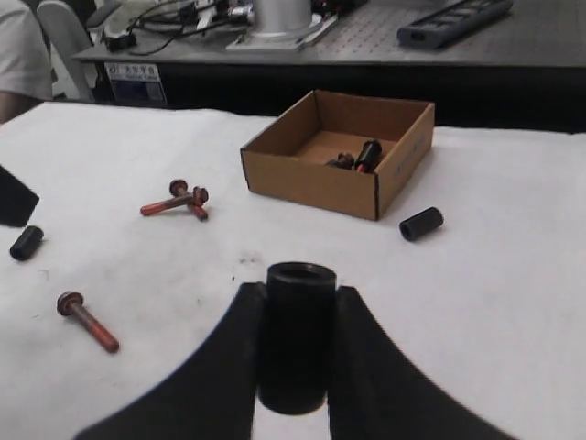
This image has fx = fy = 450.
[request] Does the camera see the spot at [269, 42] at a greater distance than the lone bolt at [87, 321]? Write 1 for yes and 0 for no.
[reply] 1
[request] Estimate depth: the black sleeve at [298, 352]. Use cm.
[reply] 10.4 cm.
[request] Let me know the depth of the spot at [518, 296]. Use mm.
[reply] 315 mm.
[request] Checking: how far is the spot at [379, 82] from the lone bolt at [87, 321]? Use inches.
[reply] 17.4 in.
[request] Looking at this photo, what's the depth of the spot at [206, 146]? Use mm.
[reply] 576 mm.
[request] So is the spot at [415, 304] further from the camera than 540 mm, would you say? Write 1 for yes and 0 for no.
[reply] 0
